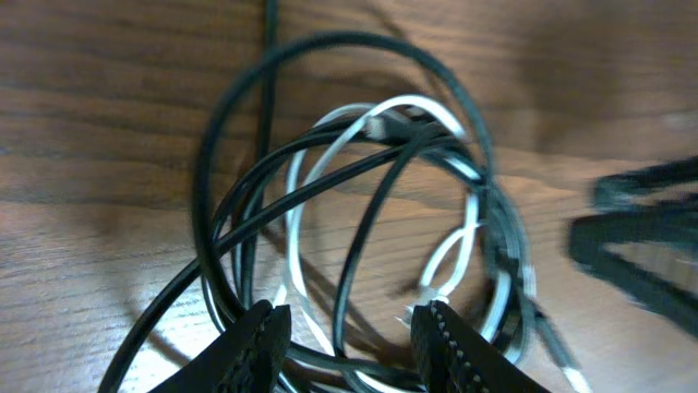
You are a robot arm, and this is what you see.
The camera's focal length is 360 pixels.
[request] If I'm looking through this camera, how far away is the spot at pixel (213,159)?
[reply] ~13.7 cm.
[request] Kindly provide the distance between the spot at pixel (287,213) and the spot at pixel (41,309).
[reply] ~8.9 cm.
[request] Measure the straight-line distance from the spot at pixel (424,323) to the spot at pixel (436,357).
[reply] ~1.0 cm.
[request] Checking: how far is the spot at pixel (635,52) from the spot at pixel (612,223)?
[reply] ~20.5 cm.
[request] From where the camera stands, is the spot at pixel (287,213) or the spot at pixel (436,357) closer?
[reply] The spot at pixel (436,357).
